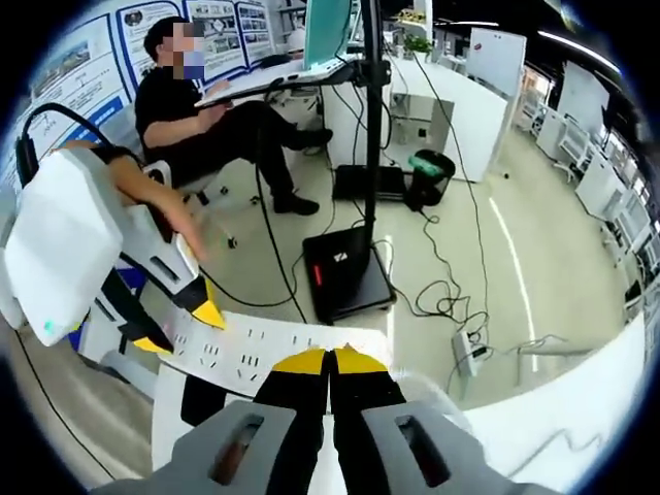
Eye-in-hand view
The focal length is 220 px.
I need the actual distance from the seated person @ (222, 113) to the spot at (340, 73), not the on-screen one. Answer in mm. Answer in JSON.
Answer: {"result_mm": 370}
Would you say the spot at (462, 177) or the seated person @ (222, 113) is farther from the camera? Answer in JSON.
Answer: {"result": "spot at (462, 177)"}
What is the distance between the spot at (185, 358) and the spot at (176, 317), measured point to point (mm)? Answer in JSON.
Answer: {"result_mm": 49}
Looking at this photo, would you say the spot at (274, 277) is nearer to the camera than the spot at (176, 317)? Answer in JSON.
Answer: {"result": false}
